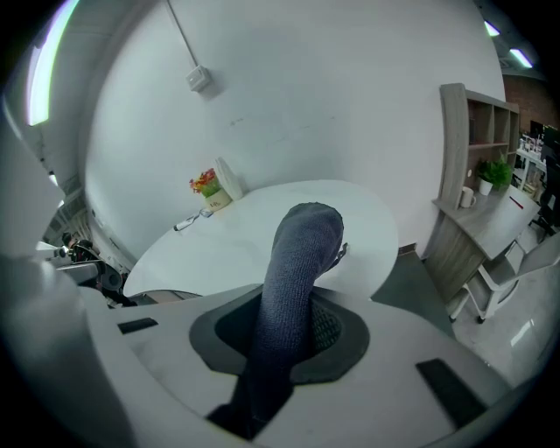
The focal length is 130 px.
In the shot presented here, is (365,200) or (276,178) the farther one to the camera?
(276,178)

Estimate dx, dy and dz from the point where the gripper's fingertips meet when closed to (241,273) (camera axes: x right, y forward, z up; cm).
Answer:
(-6.6, 12.2, -4.3)

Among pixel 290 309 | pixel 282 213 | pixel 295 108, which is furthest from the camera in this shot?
pixel 295 108

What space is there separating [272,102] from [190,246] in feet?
2.057

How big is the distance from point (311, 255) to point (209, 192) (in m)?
0.630

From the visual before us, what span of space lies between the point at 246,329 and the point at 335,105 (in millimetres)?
646

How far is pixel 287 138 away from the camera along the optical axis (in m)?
0.493

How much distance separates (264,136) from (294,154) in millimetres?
146

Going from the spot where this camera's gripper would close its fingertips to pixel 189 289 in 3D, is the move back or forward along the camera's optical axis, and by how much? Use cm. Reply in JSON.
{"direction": "forward", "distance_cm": 13.2}

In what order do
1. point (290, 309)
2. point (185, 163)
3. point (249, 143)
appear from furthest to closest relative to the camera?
point (185, 163) → point (249, 143) → point (290, 309)

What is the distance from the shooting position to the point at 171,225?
92.9 cm

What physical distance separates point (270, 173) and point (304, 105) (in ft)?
1.048

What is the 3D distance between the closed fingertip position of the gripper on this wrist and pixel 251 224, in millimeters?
275

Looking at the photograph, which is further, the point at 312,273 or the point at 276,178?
the point at 276,178

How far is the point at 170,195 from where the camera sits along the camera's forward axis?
2.449 ft

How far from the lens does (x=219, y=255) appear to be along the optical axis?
11.96 inches

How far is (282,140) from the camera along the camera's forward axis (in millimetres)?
500

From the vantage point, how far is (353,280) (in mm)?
147

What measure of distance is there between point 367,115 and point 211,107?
2.160ft

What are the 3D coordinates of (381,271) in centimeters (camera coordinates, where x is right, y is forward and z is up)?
(12.5, 13.7, -6.4)

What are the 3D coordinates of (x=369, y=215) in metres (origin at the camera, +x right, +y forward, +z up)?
(0.165, 0.222, 0.010)

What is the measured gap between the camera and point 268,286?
0.082m

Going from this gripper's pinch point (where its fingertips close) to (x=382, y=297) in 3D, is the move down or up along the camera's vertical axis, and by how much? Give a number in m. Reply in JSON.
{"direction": "down", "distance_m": 0.461}

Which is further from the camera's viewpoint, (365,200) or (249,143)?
(249,143)

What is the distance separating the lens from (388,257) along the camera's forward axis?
0.146 metres

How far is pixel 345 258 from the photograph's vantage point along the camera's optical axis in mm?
176

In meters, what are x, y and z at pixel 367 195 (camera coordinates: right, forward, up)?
(0.197, 0.273, 0.059)
